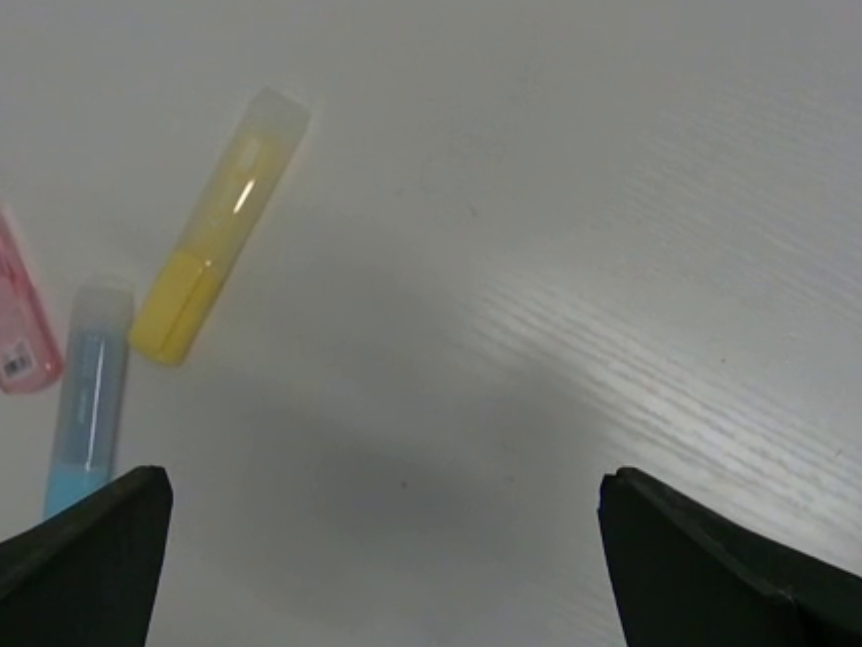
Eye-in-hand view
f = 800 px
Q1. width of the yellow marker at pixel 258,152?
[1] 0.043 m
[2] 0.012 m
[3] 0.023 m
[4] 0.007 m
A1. 3

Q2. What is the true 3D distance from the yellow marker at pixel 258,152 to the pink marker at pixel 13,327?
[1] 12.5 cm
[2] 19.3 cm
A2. 1

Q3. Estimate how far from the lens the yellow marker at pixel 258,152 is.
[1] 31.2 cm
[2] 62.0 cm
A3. 1

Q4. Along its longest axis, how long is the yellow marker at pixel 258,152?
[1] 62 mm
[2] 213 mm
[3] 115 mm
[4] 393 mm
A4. 3

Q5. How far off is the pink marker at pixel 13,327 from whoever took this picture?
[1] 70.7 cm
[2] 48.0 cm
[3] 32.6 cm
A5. 3

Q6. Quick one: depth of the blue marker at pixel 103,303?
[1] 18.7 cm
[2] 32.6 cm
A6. 2

